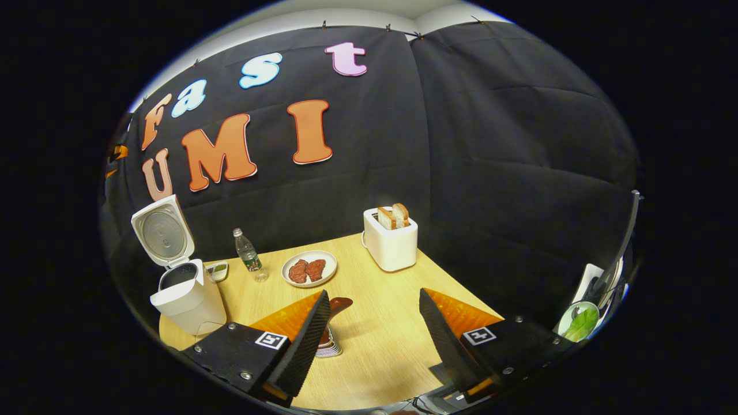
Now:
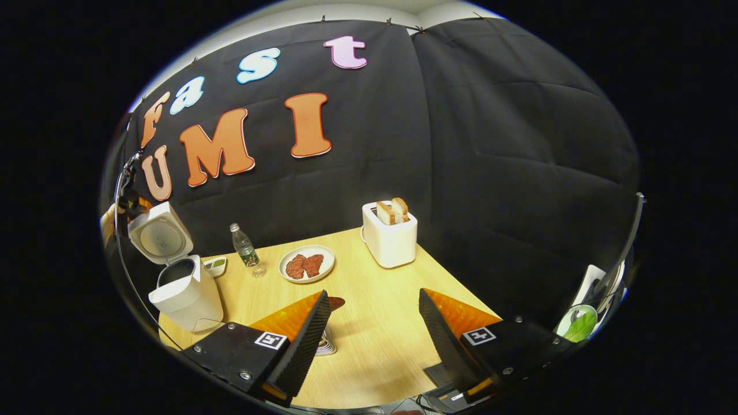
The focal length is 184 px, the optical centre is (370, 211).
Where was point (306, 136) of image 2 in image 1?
[308, 143]
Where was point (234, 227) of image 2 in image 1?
[237, 232]
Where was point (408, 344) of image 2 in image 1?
[413, 345]
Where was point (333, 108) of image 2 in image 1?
[334, 115]
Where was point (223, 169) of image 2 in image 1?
[225, 174]
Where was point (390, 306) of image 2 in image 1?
[393, 308]
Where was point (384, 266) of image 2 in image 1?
[385, 270]
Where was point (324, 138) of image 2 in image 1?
[326, 145]
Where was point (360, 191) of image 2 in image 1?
[361, 197]
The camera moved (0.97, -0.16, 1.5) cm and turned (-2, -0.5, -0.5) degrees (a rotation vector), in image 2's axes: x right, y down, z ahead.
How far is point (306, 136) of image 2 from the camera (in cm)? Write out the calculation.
In image 1: (308, 143)
Lens distortion: too large to triangulate
Estimated depth ≈ 61.2 cm
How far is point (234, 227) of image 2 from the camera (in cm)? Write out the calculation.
In image 1: (237, 232)
Lens distortion: too large to triangulate
Estimated depth ≈ 45.2 cm
